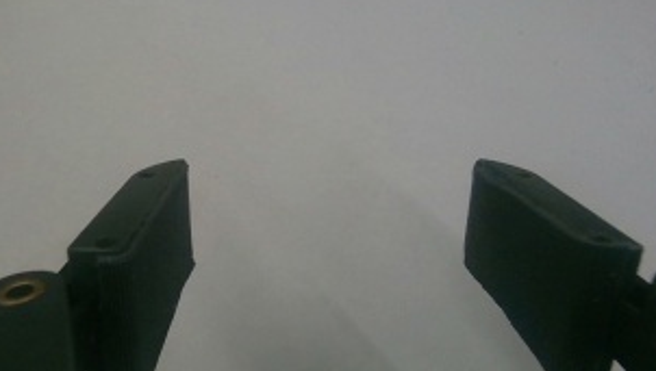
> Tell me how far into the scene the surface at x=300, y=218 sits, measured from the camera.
6.4 inches
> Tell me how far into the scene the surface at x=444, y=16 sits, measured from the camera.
9.8 inches
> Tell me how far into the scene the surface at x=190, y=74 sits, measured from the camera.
8.1 inches
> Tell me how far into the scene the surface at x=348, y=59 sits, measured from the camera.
8.7 inches
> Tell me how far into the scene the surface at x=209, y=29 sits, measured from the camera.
9.1 inches
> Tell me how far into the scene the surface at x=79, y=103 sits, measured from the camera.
7.5 inches
